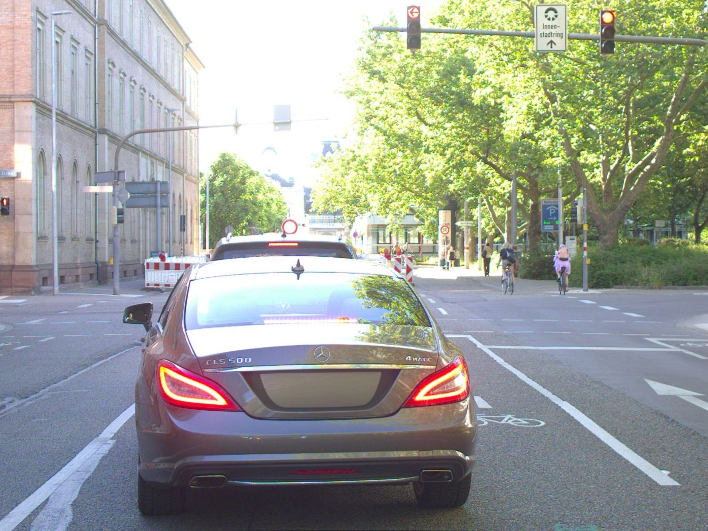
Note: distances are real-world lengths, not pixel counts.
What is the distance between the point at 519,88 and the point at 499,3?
126 inches

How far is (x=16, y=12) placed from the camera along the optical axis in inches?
1814

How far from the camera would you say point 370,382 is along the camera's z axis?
7.63 metres

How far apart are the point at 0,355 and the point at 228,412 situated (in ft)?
48.5

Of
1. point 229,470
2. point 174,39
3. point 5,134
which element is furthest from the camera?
point 174,39

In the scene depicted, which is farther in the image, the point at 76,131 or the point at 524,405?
the point at 76,131

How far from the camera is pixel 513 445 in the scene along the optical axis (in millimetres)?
11564

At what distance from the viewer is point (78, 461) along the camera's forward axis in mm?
10947

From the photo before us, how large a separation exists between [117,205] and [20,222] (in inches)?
491

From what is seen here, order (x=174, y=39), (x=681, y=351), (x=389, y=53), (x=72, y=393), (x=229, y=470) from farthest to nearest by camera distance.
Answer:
(x=174, y=39) > (x=389, y=53) > (x=681, y=351) > (x=72, y=393) > (x=229, y=470)

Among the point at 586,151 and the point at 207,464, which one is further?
the point at 586,151

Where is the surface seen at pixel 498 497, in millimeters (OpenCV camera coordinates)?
(879, 1395, 9203)

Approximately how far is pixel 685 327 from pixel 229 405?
882 inches

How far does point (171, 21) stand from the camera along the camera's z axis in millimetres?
75890

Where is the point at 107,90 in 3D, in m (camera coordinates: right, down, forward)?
(-9.45, -6.68, 58.09)

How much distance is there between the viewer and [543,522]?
27.5ft

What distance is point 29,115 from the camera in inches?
1815

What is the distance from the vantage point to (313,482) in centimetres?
751

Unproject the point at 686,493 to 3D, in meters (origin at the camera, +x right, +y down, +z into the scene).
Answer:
(2.07, 1.41, 9.47)

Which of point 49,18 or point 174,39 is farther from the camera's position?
point 174,39

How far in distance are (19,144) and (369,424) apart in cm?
4023

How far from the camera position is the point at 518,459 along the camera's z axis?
1082 cm

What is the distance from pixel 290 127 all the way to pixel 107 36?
1161cm
